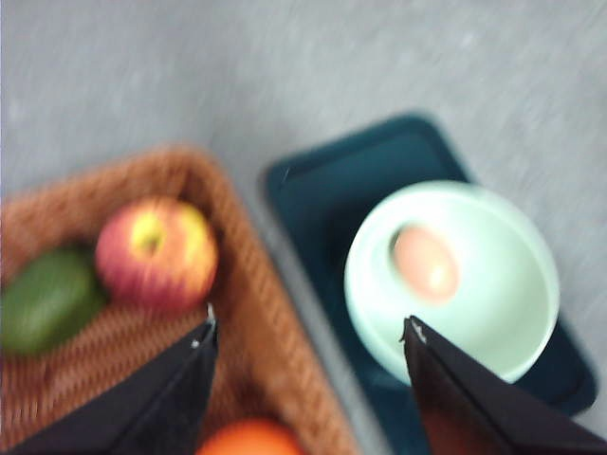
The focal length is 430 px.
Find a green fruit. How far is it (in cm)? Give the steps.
Position in the image: (46, 298)
Opposite edges: (25, 266), (71, 336)
Apparent size = sqrt((71 - 25)^2 + (336 - 266)^2) = 84 px
Physical size: about 5.3 cm
Distance = focal length * physical size / apparent size = 430 * 5.3 / 84 = 27.1 cm
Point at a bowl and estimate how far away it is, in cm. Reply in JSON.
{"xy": [502, 294], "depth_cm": 31.7}
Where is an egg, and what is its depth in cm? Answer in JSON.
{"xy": [425, 263], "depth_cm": 33.0}
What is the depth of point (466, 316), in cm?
32.7
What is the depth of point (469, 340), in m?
0.31
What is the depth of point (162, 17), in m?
0.41
